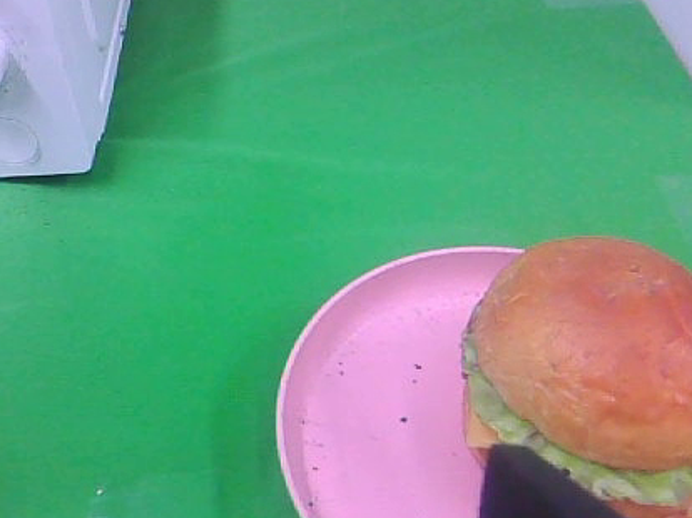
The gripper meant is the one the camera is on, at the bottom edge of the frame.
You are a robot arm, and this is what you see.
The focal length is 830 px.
**Question:** What's the spacing between the jaw tips and the burger at x=609, y=368 in m? No need to be exact.
**Answer:** 0.23

**Question:** Fingertips: closer than 0.1m to the pink plate at x=375, y=428? Return a boolean.
**Answer:** False

